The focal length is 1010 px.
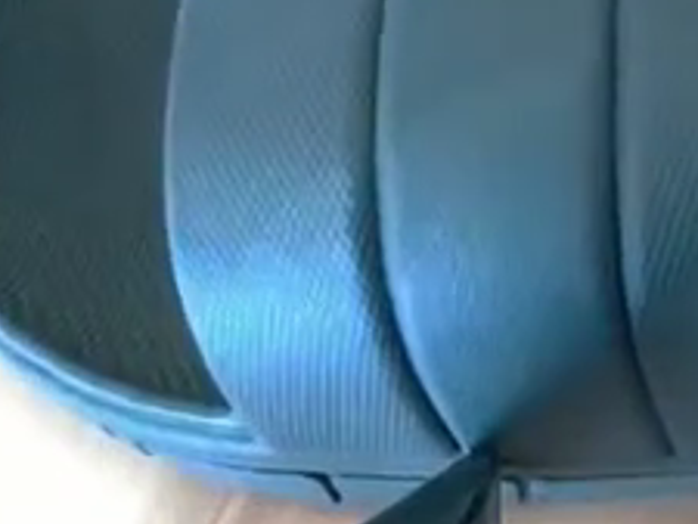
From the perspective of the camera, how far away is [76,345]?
127mm

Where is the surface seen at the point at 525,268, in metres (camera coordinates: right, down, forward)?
(0.017, 0.001, 0.094)

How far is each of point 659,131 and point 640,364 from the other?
0.022 metres

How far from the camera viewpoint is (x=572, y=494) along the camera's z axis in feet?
0.381

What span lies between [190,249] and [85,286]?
1.09 inches

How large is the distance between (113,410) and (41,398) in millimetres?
27

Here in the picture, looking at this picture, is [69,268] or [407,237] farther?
[69,268]

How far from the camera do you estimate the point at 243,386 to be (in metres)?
0.110

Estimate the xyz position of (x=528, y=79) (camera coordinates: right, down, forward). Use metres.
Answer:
(0.017, -0.018, 0.096)

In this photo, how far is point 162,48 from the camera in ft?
0.475

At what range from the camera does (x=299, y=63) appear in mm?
106

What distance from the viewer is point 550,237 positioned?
0.305 ft

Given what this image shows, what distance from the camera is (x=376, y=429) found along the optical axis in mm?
109

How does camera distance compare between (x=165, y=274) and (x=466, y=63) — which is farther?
(x=165, y=274)

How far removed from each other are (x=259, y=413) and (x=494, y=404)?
0.026 m

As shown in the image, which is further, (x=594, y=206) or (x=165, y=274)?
(x=165, y=274)

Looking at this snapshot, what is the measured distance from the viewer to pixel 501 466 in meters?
0.109

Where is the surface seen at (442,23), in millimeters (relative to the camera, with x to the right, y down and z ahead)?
(9, -23, 101)

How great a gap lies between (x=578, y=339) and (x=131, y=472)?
0.070m

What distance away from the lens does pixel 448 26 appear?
0.331ft

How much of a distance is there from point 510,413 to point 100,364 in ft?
0.164
